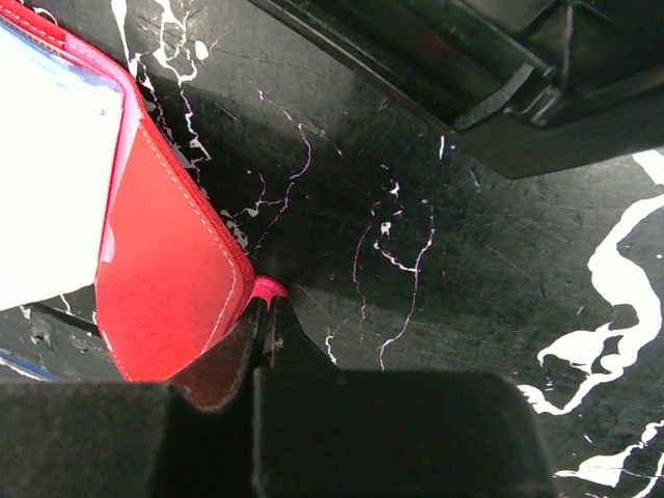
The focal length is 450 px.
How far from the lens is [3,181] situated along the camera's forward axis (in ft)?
0.40

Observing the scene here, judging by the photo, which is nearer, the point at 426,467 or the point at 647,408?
the point at 426,467

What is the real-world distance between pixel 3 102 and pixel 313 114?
8.7 centimetres

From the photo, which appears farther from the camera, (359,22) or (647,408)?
(647,408)

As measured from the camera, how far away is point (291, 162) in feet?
0.44

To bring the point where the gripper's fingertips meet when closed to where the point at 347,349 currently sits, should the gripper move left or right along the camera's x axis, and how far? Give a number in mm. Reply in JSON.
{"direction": "right", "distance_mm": 27}

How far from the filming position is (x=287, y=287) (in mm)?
165

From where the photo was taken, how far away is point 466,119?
3.04 inches

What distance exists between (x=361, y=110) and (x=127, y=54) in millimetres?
73

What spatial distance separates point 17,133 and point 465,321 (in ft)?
0.48

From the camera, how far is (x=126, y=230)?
0.15m

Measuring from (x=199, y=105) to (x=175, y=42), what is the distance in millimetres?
18

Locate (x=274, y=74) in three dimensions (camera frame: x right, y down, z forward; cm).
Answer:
(-1.6, -4.7, 12.0)

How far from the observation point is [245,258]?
142 mm

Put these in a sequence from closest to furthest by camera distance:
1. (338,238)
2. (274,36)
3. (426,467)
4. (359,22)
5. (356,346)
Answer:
(426,467) → (359,22) → (274,36) → (338,238) → (356,346)

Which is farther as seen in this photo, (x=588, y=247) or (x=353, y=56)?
(x=588, y=247)

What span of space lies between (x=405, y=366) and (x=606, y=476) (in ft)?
0.28

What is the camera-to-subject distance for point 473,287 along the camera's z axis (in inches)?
5.57

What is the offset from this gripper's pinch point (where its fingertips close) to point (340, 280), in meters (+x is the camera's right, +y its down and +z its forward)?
(0.024, -0.008, 0.008)

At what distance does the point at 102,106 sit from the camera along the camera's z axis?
0.13 metres

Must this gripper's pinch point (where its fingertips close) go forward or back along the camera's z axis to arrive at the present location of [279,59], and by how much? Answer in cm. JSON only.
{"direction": "back", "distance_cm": 3.0}

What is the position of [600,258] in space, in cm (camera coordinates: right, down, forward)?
(7.1, 0.3, 12.5)

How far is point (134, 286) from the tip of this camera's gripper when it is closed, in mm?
51

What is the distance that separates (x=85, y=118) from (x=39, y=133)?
1.3cm

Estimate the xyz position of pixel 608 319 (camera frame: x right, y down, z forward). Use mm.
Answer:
(78, 20, 134)

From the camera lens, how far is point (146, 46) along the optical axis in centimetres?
12.6

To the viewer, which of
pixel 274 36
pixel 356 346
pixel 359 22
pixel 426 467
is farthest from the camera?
pixel 356 346
